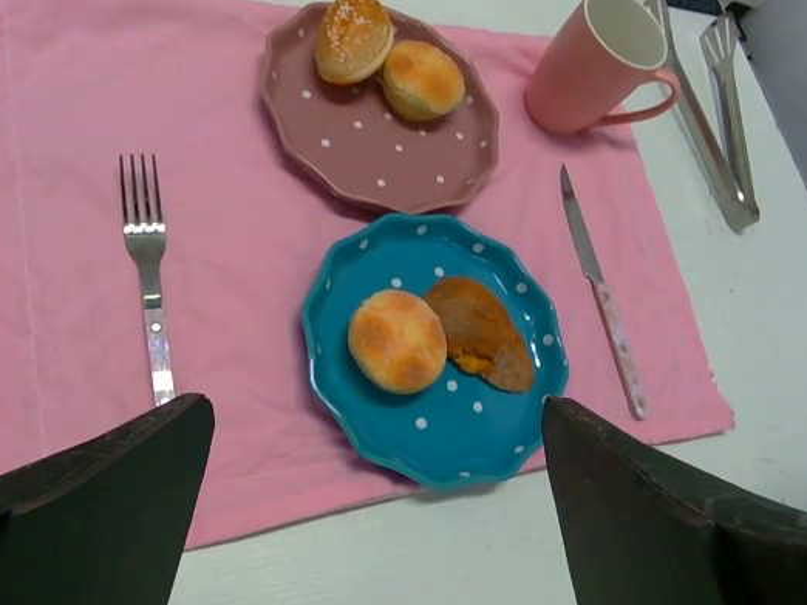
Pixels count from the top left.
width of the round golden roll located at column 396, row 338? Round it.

6 cm.

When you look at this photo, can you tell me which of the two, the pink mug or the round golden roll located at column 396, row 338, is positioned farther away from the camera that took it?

The pink mug.

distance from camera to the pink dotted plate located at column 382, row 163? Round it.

46 cm.

